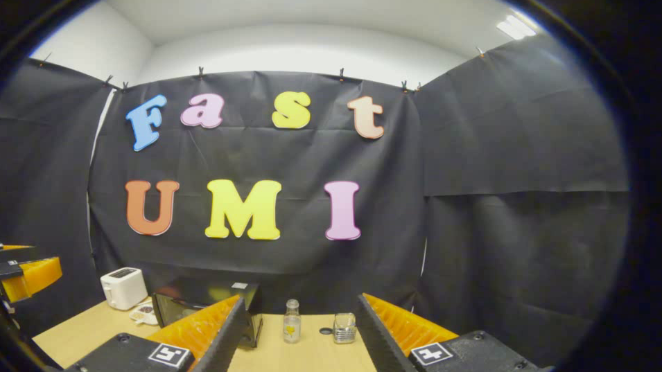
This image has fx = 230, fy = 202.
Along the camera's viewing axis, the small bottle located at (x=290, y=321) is 22 inches out.
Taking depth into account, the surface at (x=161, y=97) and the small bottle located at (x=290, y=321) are 60 inches apart.
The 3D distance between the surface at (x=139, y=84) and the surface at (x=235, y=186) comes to 50 inches.
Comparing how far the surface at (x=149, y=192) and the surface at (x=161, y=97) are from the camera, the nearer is the surface at (x=149, y=192).
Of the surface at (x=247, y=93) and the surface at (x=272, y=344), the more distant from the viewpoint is the surface at (x=247, y=93).
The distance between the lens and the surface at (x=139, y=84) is 39 inches.
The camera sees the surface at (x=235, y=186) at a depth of 39 inches.
